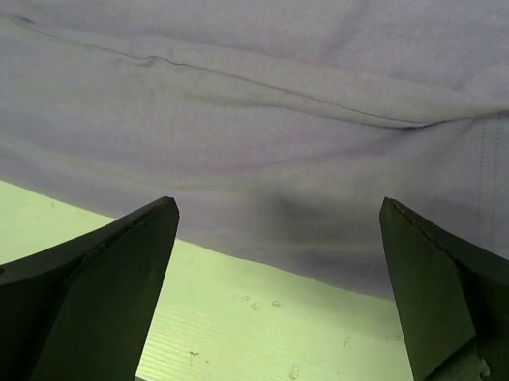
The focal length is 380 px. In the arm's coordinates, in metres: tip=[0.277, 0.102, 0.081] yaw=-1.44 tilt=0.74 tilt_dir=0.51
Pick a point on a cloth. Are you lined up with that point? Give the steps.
Cloth: at (278, 78)
Spot straight below the gripper: (322, 169)
Offset right in the picture ~ -0.026 m
Offset up in the picture ~ 0.050 m
Picture right, in the arm's axes = (cos(yaw), sin(yaw)) = (cos(-1.44), sin(-1.44)) = (0.130, -0.991)
Picture up, in the arm's axes = (-sin(yaw), cos(yaw)) = (0.991, 0.130)
Move = offset right * picture right + offset up * picture up = -0.026 * (0.130, -0.991) + 0.050 * (0.991, 0.130) = (0.046, 0.032) m
Goal = tip + move = (0.277, 0.102) + (0.046, 0.032) = (0.323, 0.134) m
Distance to move = sqrt(0.046**2 + 0.032**2) = 0.056 m
Lined up (within 0.02 m)? 0.056 >= 0.02, so no
